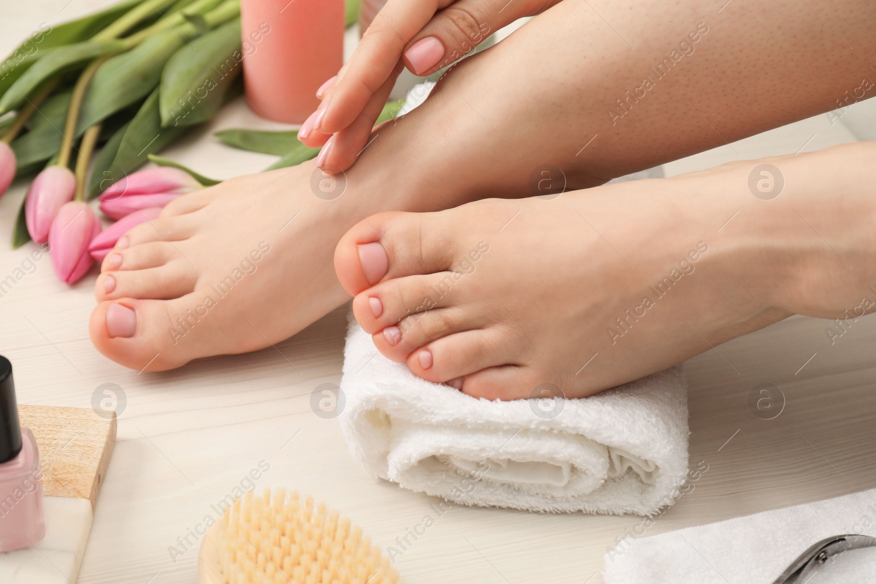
**Question:** is the camera less than 40 in away from the green tulip leaf at (200, 76)
Format: JSON
**Answer:** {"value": true}

**Question:** Along the viewing direction, how far away is the white terry towel at (516, 439) (inches)? A rough figure will do. Format: JSON
**Answer:** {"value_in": 20}

**Question:** So how far away from us is point (248, 363) in this picture (inches)? A rough figure will do. Format: JSON
**Answer:** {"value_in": 23}

**Question:** What is the depth value of point (514, 171) (inches)? A rough figure will do. Format: JSON
**Answer:** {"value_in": 23}

**Question:** What's the depth to point (16, 498) (inches)? A rough figure will do. Format: JSON
**Answer:** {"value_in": 18}

**Question:** distance camera point (710, 282)
[inches] A rough figure will do. Format: JSON
**Answer:** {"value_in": 20}

